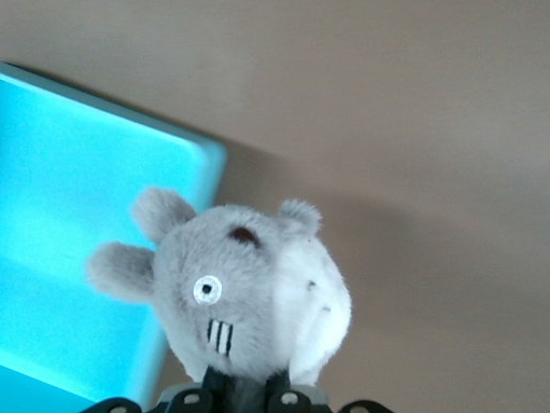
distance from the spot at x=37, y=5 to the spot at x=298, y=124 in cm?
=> 23.9
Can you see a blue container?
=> yes
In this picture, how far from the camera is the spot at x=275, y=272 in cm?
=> 13.3
